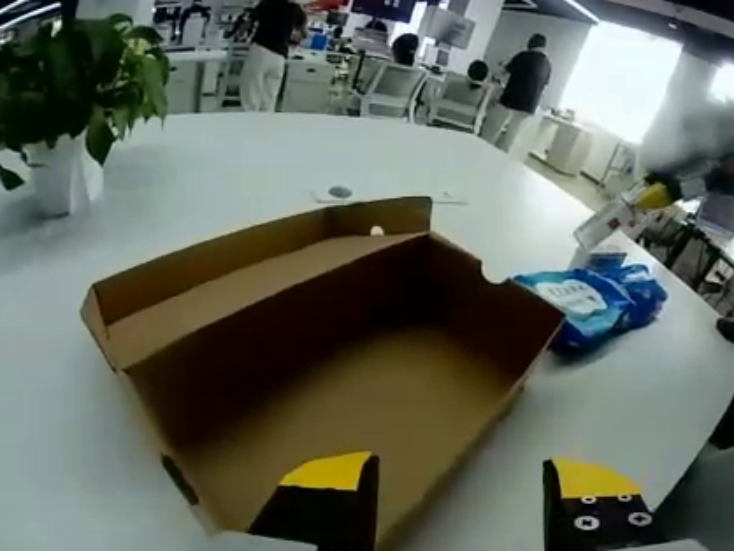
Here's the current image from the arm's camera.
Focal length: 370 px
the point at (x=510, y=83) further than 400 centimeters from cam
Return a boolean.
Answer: false
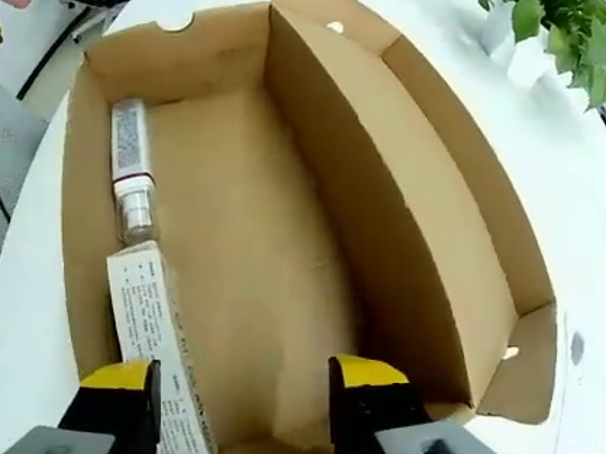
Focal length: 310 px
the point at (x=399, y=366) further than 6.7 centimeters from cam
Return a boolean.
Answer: true
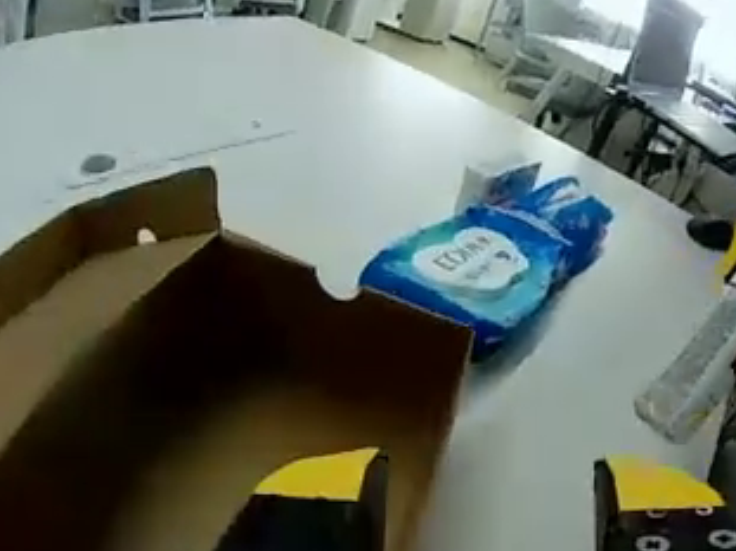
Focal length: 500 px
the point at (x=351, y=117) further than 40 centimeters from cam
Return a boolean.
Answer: true
